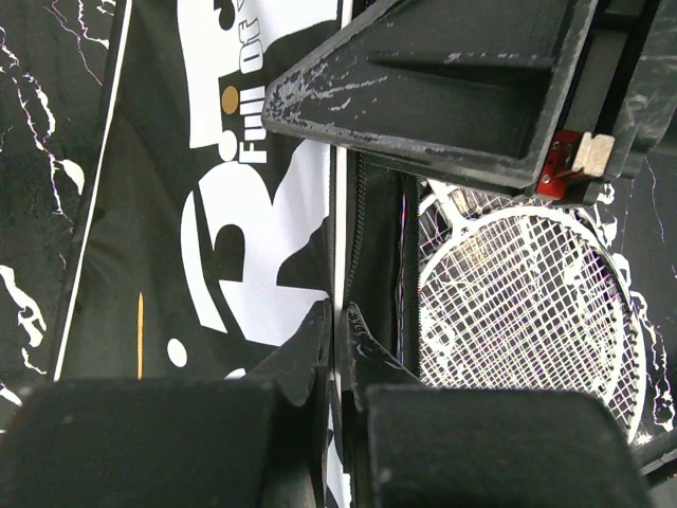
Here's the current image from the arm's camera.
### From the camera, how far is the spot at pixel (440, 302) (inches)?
Measured from the camera, the spot at pixel (440, 302) is 12.2 inches away.

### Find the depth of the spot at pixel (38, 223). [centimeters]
From where the picture was taken, the spot at pixel (38, 223) is about 24.5 centimeters away.

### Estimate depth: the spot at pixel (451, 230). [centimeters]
The estimated depth of the spot at pixel (451, 230) from the camera is 29.4 centimeters.

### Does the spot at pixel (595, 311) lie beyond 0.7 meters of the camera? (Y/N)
N.

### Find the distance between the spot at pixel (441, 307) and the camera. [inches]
From the viewpoint of this photo, the spot at pixel (441, 307) is 12.2 inches away.

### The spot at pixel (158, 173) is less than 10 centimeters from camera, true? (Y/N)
N.

